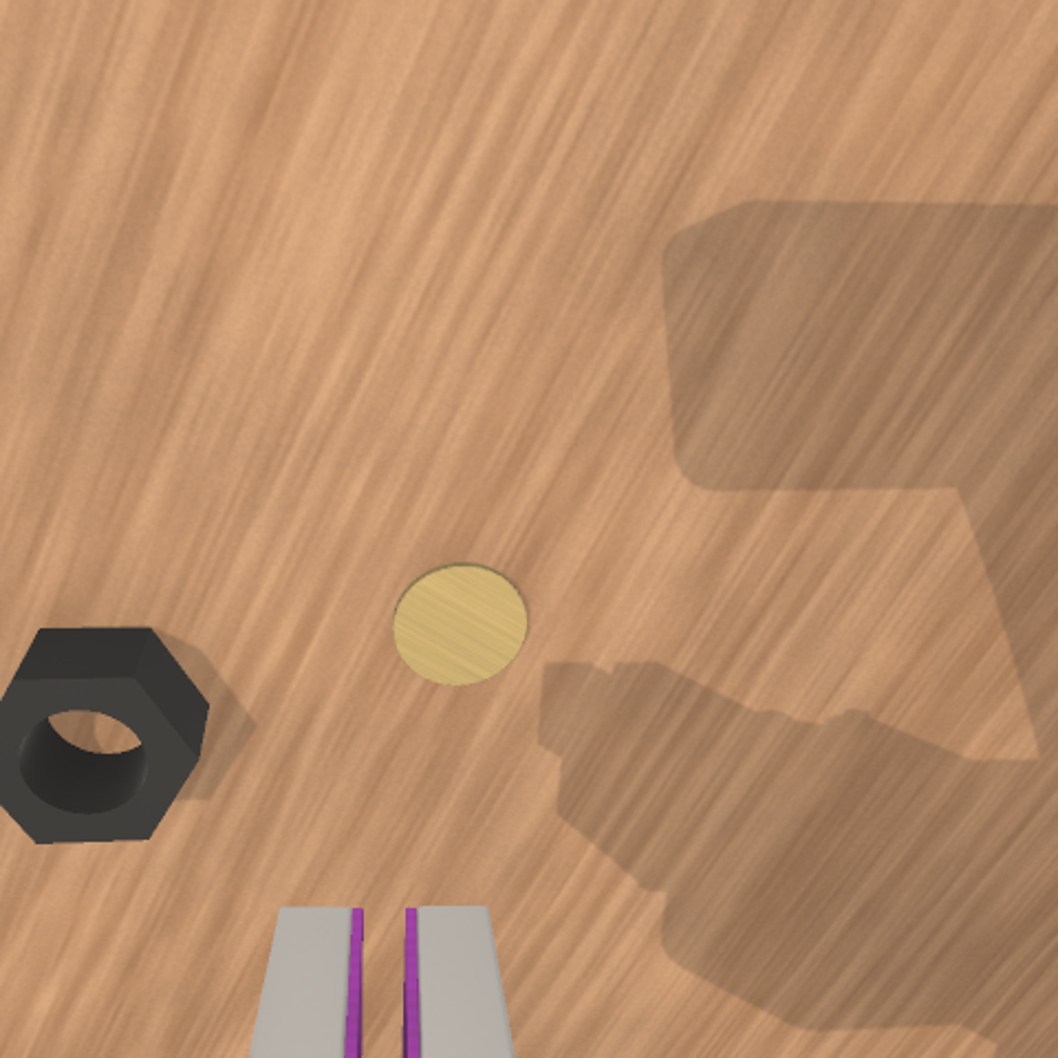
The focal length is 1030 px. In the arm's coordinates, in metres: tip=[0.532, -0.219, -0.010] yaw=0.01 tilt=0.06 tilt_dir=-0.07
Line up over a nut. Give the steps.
Nut: pixel (76, 776)
Where the gripper would land: (359, 588)
Gap right in the picture: about -0.049 m
Gap up in the picture: about -0.032 m
Picture right, in the arm's axes = (cos(yaw), sin(yaw)) = (cos(0.01), sin(0.01)) = (1.000, 0.010)
Picture up, in the arm's axes = (-sin(yaw), cos(yaw)) = (-0.010, 1.000)
Move = gap right * picture right + gap up * picture up = -0.049 * (1.000, 0.010) + (-0.032) * (-0.010, 1.000) = (-0.049, -0.032) m
Target = tip + move = (0.532, -0.219) + (-0.049, -0.032) = (0.483, -0.251) m
Distance to move = sqrt((-0.049)^2 + (-0.032)^2) = 0.059 m
Already lined up (within 0.02 m)? 0.059 >= 0.02, so no
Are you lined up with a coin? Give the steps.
Coin: pixel (459, 624)
Where the gripper would land: (359, 588)
Gap right in the picture: about 0.017 m
Gap up in the picture: about -0.006 m
Picture right, in the arm's axes = (cos(yaw), sin(yaw)) = (cos(0.01), sin(0.01)) = (1.000, 0.010)
Picture up, in the arm's axes = (-sin(yaw), cos(yaw)) = (-0.010, 1.000)
Move = gap right * picture right + gap up * picture up = 0.017 * (1.000, 0.010) + (-0.006) * (-0.010, 1.000) = (0.017, -0.006) m
Target = tip + move = (0.532, -0.219) + (0.017, -0.006) = (0.549, -0.225) m
Distance to move = sqrt(0.017^2 + (-0.006)^2) = 0.018 m
Lined up (within 0.02 m)? 0.018 < 0.02, so yes
